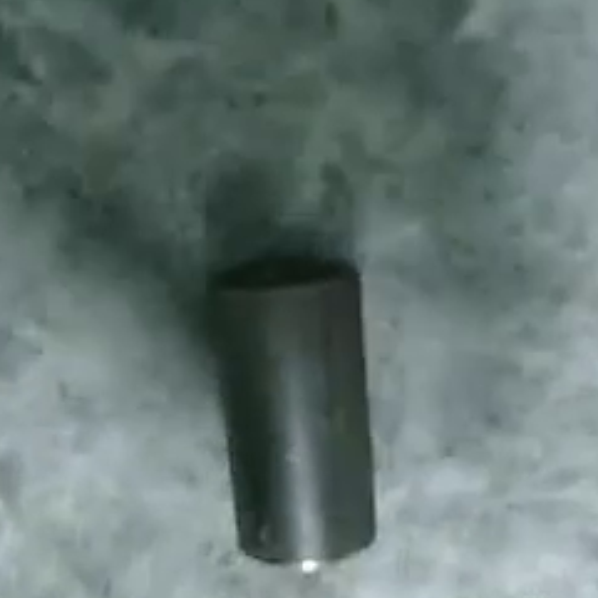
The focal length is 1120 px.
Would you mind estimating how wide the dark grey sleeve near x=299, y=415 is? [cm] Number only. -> 1.8
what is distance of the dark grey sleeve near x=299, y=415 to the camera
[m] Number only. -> 0.135
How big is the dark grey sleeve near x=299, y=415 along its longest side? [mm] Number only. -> 39
